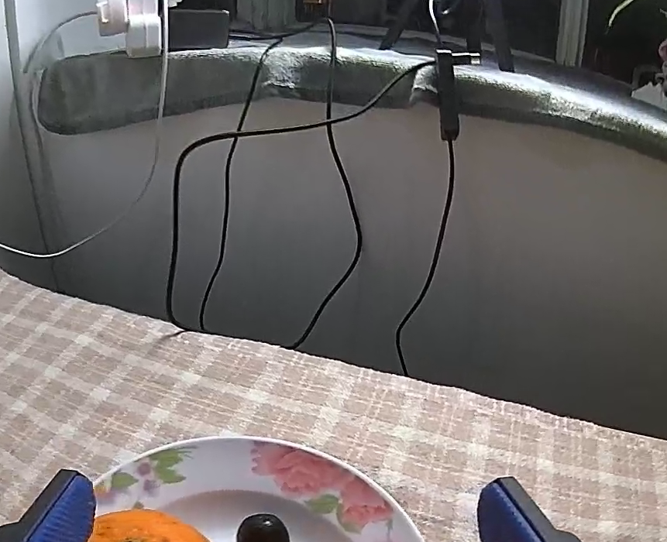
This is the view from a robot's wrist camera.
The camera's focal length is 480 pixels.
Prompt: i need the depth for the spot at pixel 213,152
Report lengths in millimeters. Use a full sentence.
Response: Measured from the camera, the spot at pixel 213,152 is 430 millimeters away.

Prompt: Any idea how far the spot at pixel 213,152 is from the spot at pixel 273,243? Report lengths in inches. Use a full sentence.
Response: The real-world distance between the spot at pixel 213,152 and the spot at pixel 273,243 is approximately 4.1 inches.

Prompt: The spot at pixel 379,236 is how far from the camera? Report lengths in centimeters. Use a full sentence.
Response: The estimated depth of the spot at pixel 379,236 from the camera is 42.4 centimeters.

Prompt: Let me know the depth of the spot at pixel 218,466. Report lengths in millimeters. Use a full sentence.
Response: The spot at pixel 218,466 appears at a camera distance of 215 millimeters.

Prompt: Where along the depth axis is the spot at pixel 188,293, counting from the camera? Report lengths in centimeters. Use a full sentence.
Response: Seen from the camera, the spot at pixel 188,293 lies at a depth of 51.6 centimeters.

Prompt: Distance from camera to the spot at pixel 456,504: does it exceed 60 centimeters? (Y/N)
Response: N.

